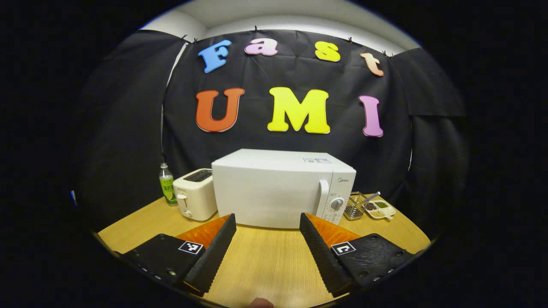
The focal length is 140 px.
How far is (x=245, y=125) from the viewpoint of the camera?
0.70 m

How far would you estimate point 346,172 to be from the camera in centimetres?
31.0

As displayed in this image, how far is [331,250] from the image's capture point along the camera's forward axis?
0.07 meters

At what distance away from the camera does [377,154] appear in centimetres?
64.6

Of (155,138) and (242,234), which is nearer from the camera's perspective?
(242,234)

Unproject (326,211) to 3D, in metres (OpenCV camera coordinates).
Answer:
(0.155, 0.182, 0.340)

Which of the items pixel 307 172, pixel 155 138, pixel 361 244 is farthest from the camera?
pixel 155 138

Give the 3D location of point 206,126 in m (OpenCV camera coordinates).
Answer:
(-0.369, -0.185, 0.688)

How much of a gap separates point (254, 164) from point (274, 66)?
69.0 cm

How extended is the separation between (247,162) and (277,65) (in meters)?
0.69

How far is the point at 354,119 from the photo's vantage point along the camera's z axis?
2.087ft

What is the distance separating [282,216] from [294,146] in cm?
44.1

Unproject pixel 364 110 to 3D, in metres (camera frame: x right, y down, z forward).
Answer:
(0.536, -0.302, 0.620)

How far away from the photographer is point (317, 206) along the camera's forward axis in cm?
33.0

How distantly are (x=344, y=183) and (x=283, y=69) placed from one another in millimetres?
746

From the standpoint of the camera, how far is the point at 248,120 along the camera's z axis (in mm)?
696

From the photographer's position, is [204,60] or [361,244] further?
[204,60]

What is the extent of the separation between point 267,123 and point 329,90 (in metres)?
0.43

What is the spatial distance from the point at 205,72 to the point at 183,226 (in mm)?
934

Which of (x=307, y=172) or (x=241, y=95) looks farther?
(x=241, y=95)

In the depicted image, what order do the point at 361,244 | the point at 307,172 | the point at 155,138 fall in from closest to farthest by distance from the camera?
the point at 361,244
the point at 307,172
the point at 155,138

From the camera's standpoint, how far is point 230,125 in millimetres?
696

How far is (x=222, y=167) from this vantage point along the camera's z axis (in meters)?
0.33
